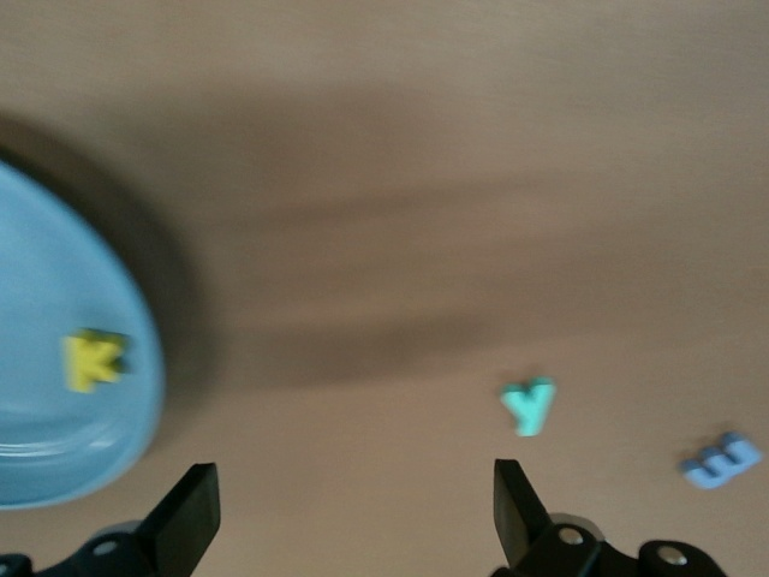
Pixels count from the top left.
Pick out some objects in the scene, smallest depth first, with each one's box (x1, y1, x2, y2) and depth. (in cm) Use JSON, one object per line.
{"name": "yellow letter K", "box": [65, 329, 126, 393], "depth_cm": 22.0}
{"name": "blue plate", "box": [0, 161, 163, 510], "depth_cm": 22.3}

